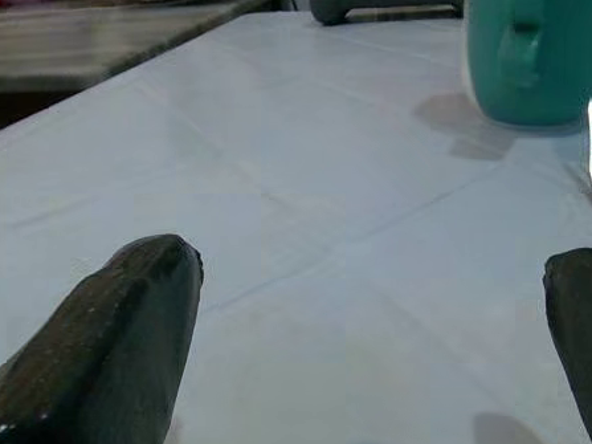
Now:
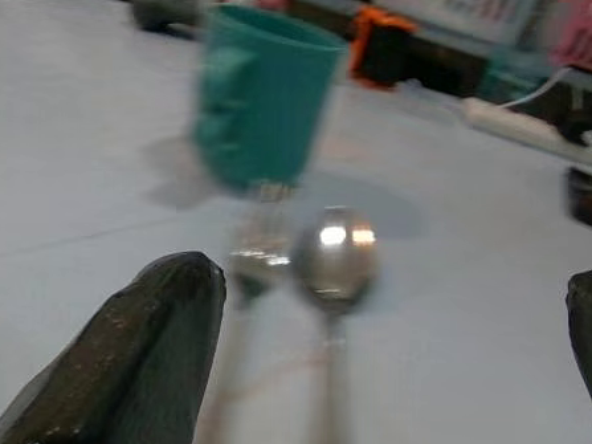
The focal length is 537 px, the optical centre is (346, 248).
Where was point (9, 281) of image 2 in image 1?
[391, 257]
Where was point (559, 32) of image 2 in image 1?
out of view
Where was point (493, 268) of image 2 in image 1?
out of view
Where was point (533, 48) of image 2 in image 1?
out of view
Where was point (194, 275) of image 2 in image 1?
on the gripper
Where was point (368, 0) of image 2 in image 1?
out of view
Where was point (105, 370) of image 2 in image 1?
on the gripper
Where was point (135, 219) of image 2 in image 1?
[459, 177]
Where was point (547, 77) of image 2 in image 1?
out of view
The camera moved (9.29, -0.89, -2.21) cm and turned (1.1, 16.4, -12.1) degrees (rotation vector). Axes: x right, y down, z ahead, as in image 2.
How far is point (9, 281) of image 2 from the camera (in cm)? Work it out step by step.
Match in image 1: (391, 257)
Lens distortion: small
Without the rotation = (391, 257) rotated by (-1.1, -16.4, 12.1) degrees = (233, 260)
Parallax in x = 233 - 9 = 224 px
Pixels from centre = 233 - 346 = -113 px
Depth = (focal length * move right - pixels from centre * move ahead) / parallax = (537 * 9.29 - (-113) * (-2.21)) / 224 = (4988.73 - 249.73) / 224 = 4739 / 224 = 21.2 cm
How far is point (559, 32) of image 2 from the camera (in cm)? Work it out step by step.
Match in image 1: out of view, so can't triangulate
Depth ≈ 74.4 cm
